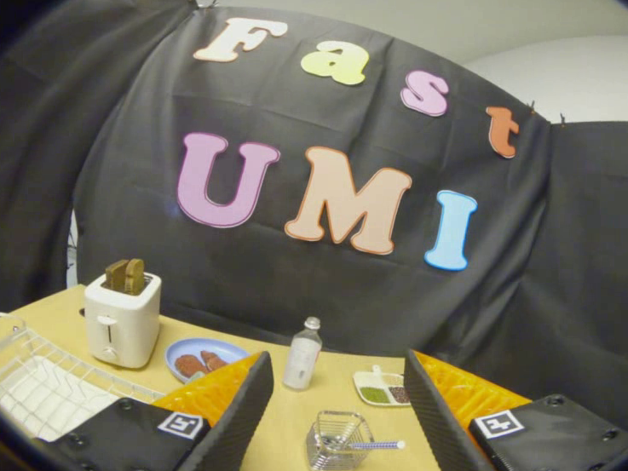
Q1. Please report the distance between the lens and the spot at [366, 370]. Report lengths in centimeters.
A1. 66.7cm

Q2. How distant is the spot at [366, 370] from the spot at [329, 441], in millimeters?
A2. 367mm

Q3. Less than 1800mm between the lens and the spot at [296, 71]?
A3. yes

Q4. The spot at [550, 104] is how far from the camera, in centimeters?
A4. 114.4cm

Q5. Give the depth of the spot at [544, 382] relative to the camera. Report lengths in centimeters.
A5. 60.5cm

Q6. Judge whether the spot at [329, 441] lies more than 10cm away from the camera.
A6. yes

